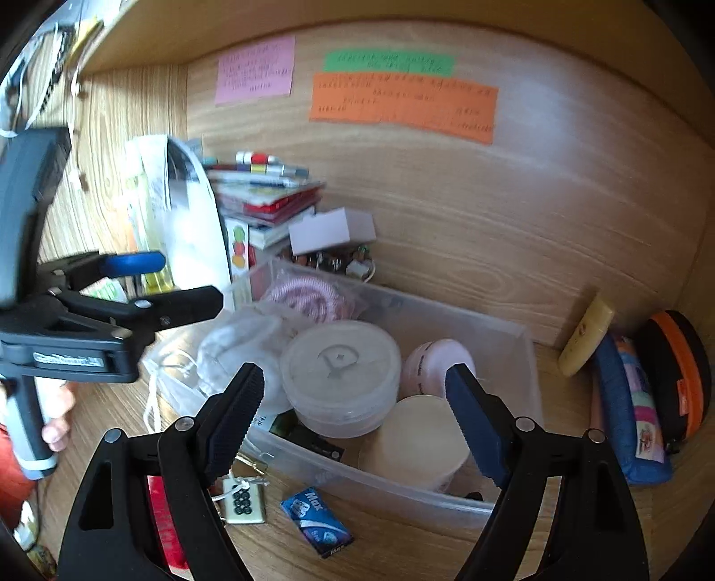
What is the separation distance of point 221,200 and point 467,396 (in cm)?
27.2

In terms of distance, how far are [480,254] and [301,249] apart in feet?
0.647

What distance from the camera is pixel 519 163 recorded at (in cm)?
21.7

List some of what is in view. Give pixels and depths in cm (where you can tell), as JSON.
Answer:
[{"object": "tube", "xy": [585, 339], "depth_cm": 22.1}, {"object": "pencil case", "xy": [630, 410]}, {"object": "combination lock", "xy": [244, 502], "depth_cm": 13.3}, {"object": "tub", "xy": [418, 440], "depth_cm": 13.2}, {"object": "round lidded container", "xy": [342, 371], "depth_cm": 13.6}, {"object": "staple box", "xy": [317, 520], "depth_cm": 13.7}]

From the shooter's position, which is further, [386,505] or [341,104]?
[341,104]

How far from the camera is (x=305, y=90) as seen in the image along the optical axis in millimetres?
262

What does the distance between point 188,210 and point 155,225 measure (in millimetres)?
86

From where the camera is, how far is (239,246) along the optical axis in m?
0.278

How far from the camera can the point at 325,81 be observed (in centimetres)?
24.7

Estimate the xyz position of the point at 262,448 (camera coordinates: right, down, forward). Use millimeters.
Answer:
(-55, 91, 144)

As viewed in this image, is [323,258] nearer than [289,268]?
No

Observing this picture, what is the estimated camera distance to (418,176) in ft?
0.894

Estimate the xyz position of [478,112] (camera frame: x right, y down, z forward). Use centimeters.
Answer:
(12.4, -18.3, 20.8)

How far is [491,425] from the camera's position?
2.71 inches

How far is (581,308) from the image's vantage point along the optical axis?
0.252 meters

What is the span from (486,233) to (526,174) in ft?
0.266

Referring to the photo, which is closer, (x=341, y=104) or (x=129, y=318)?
(x=129, y=318)

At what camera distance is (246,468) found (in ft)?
0.546
